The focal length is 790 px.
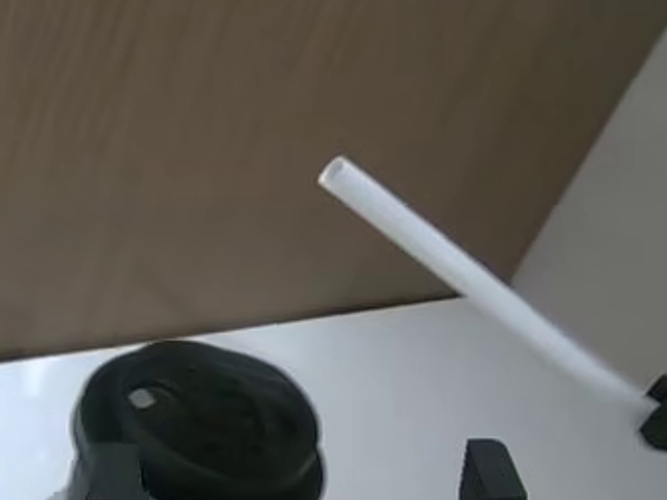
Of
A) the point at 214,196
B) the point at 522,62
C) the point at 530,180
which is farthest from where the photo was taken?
the point at 530,180

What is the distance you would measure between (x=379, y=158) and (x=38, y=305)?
0.768 ft

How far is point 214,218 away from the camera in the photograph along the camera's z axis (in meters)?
0.432

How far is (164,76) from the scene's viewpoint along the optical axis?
1.166 ft

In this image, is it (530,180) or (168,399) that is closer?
(168,399)

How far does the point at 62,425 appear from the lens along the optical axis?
1.200 feet

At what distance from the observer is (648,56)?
2.323 ft

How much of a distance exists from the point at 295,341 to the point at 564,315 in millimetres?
378

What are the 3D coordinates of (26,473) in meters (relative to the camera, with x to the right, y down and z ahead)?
(-0.136, 0.099, 0.332)

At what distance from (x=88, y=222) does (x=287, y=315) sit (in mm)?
199

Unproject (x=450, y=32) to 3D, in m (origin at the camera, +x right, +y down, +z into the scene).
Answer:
(0.069, -0.129, 0.485)

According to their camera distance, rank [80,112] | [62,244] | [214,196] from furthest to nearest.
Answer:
[214,196]
[62,244]
[80,112]

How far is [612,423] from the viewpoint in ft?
2.078

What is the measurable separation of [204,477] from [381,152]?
31.4cm

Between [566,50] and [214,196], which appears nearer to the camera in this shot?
[214,196]

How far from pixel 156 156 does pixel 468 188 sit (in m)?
0.302

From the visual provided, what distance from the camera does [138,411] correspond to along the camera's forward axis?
23.9 cm

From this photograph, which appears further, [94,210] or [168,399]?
[94,210]

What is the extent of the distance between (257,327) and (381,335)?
103 mm

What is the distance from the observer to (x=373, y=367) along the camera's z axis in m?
0.531

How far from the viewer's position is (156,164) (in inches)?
15.03

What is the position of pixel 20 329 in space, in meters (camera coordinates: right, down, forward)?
(-0.156, 0.040, 0.378)

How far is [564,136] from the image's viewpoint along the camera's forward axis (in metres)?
0.678
